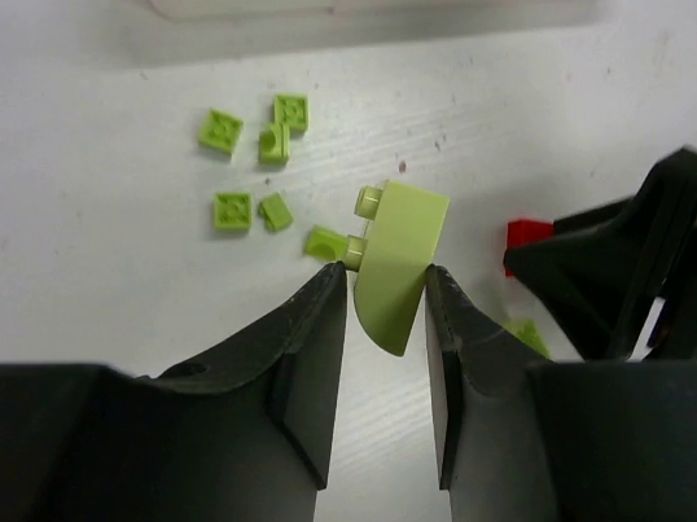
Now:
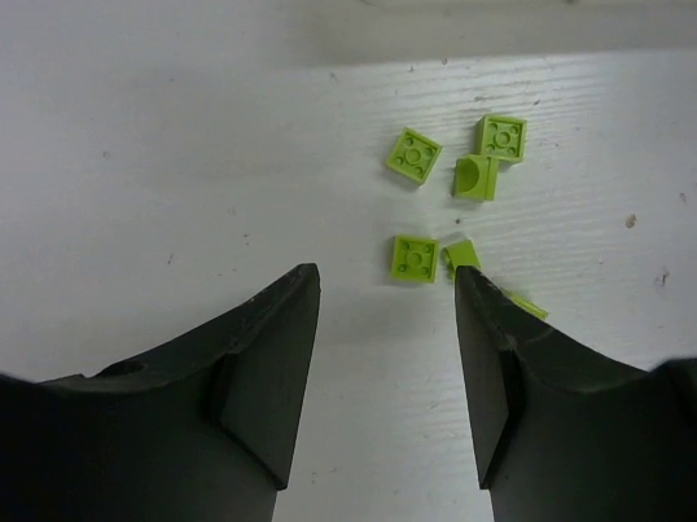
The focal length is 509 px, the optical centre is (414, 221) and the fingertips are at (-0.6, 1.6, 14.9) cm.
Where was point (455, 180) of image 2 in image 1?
[260, 149]
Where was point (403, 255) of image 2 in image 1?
[223, 208]
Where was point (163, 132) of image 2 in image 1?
out of view
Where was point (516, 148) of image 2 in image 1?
[303, 117]
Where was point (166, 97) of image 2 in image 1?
out of view
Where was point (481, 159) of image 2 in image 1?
[275, 127]
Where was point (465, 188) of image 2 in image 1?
[266, 150]
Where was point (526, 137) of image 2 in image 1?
[309, 109]
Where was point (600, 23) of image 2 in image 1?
[356, 25]
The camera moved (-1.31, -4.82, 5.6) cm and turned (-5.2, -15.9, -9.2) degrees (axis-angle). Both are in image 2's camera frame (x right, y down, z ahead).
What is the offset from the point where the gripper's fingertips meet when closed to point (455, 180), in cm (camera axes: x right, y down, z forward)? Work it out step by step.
Match in image 1: (260, 149)
Lens distortion: small
With the camera's turn undone = (260, 149) rotated by (5.2, 15.9, 9.2) degrees = (420, 93)
Parallax in y = 93 - 180 = -87 px
Pixels from centre = 93 - 221 = -128 px
Depth = (focal length * move down - pixels from centre * move ahead) / parallax = (509 * (-4.82) - (-128) * 5.6) / (-87) = (-2453.38 - (-716.8)) / (-87) = -1736.58 / (-87) = 20.0 cm
Right of the camera = (x - centre x) * depth / focal length = (455 - 414) * 20.0 / 509 = 1.6 cm
Down from the camera = (y - centre y) * depth / focal length = (180 - 221) * 20.0 / 509 = -1.6 cm
From the fingertips = (right, down, depth) - fingertips = (1.6, -1.6, 20.0) - (-0.6, 1.6, 14.9) = (2.2, -3.2, 5.1) cm
If I closed now, would that point be between the fingertips? no
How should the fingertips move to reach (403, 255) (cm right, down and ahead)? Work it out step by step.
Match in image 1: (223, 208)
Lens distortion: small
With the camera's turn undone = (223, 208) rotated by (5.2, 15.9, 9.2) degrees = (379, 146)
Parallax in y = 146 - 255 = -109 px
Pixels from centre = 146 - 221 = -75 px
Depth = (focal length * move down - pixels from centre * move ahead) / parallax = (509 * (-4.82) - (-75) * 5.6) / (-109) = (-2453.38 - (-420)) / (-109) = -2033.38 / (-109) = 18.7 cm
Right of the camera = (x - centre x) * depth / focal length = (403 - 414) * 18.7 / 509 = -0.4 cm
Down from the camera = (y - centre y) * depth / focal length = (255 - 221) * 18.7 / 509 = 1.2 cm
From the fingertips = (right, down, depth) - fingertips = (-0.4, 1.2, 18.7) - (-0.6, 1.6, 14.9) = (0.2, -0.4, 3.8) cm
If I closed now, would that point be between the fingertips? no
